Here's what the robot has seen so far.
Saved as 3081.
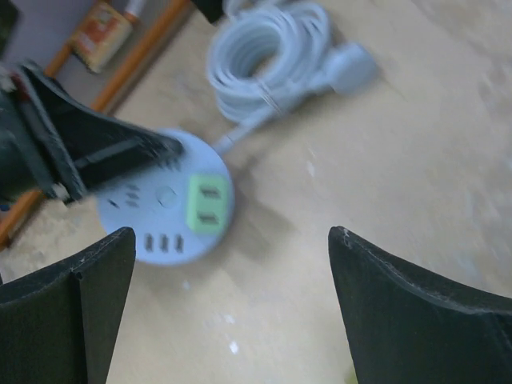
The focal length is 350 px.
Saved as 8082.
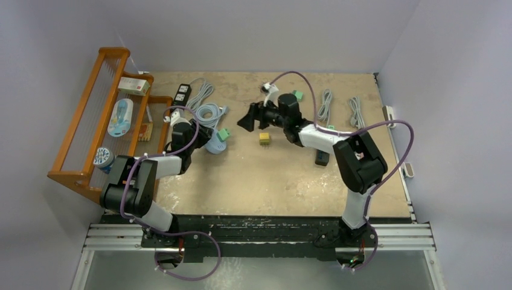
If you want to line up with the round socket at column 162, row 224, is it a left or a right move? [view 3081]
From what I can see, left.

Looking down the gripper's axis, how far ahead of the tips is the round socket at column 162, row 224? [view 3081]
About 7.2 cm, forward only.

